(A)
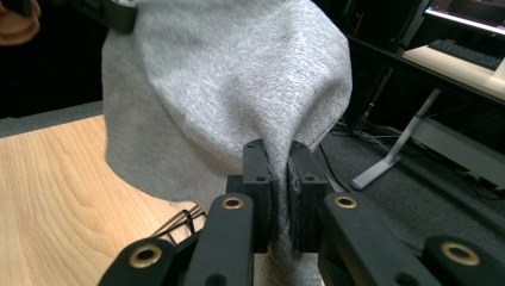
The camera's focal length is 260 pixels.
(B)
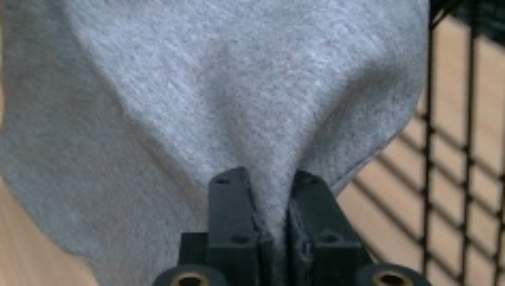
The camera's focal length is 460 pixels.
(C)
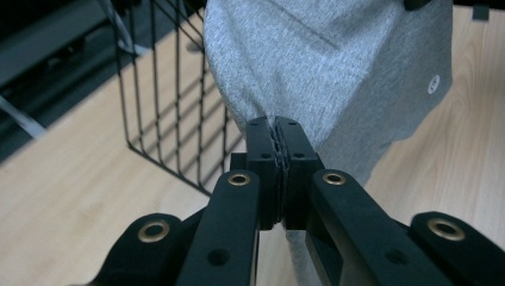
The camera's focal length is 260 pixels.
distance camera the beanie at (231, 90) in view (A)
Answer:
5.6 inches.
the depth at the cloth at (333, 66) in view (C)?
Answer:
6.1 inches.
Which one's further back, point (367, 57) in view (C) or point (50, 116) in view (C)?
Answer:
Point (50, 116) in view (C).
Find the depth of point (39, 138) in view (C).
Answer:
14.7 inches.
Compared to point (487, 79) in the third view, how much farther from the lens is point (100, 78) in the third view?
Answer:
51.1 inches.
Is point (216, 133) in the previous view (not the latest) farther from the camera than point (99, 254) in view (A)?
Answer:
No.
